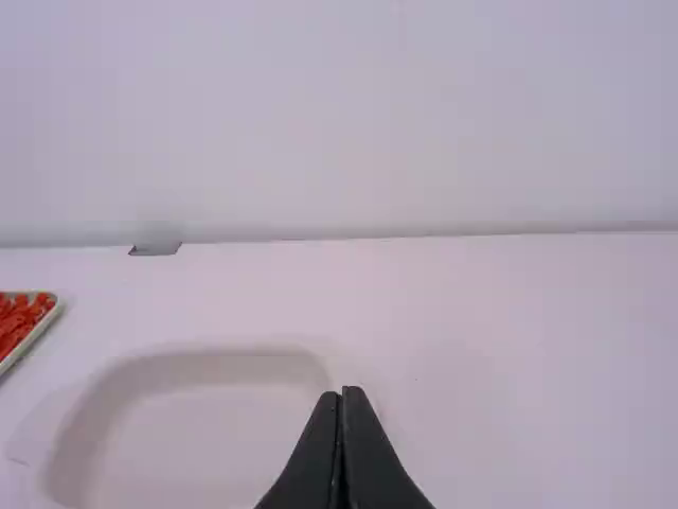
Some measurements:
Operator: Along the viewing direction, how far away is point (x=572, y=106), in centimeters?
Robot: 51.8 cm
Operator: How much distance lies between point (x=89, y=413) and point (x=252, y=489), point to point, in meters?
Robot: 0.133 m
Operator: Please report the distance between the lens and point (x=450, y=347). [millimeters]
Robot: 388 mm
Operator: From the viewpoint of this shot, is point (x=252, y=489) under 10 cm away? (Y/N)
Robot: N
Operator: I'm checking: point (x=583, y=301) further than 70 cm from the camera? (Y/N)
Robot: N
